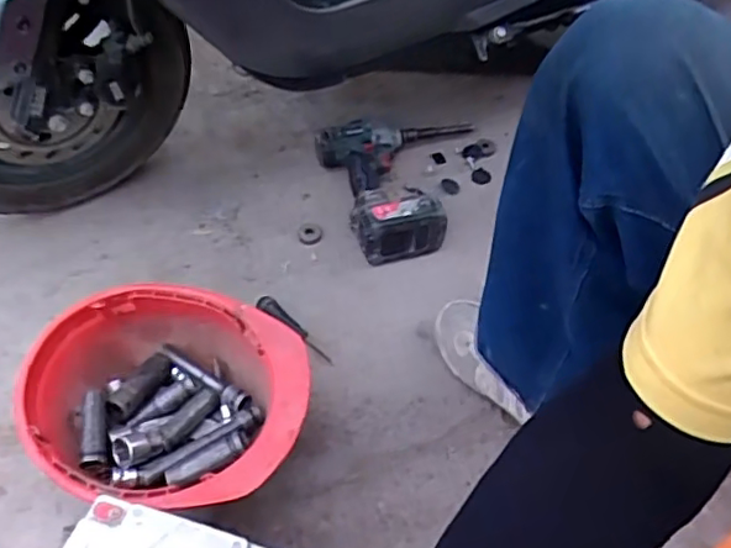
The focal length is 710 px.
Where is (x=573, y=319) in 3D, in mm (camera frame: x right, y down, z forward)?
(175, 38, 588)

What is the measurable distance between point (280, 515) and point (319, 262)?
0.336 meters

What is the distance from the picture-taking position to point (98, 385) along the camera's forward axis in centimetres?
75.3

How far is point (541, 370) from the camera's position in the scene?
704 millimetres

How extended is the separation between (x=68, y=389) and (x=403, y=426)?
0.359 m

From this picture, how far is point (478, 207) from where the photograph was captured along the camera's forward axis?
1.001 m

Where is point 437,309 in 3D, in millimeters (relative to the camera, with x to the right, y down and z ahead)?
(92, 45, 899)

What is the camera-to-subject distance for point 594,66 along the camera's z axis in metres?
0.454

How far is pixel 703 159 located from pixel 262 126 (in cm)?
77.3

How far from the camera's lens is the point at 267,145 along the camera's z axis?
107.7cm

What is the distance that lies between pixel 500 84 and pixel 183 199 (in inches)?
23.73

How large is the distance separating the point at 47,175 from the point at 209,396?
367 millimetres

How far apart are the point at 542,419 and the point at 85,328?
1.634ft

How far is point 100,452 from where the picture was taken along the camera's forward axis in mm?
683

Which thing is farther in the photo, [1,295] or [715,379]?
[1,295]

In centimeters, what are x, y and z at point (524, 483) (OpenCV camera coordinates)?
(9.1, 12.0, 40.3)

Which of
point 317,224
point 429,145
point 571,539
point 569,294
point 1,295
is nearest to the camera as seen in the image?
point 571,539

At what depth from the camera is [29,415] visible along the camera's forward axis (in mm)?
678

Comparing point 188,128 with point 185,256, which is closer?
point 185,256

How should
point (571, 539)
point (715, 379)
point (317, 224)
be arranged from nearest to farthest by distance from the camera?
point (715, 379) < point (571, 539) < point (317, 224)

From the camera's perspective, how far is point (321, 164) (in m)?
1.055

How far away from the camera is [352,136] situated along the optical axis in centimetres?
101.9

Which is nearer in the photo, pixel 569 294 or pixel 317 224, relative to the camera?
pixel 569 294
